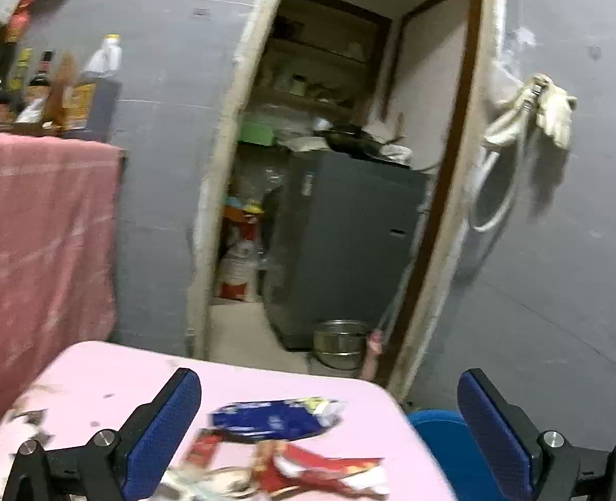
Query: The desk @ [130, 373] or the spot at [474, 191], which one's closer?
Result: The desk @ [130, 373]
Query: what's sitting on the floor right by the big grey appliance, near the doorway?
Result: A round metal pot is on the floor next to the grey appliance.
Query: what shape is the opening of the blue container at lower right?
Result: Looks round
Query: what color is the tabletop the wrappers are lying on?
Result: Light pink
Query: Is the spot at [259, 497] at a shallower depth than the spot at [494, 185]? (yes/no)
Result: Yes
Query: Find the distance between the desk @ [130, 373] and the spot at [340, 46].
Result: 225.2 centimetres
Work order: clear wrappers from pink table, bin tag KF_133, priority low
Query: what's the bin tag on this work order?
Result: KF_133
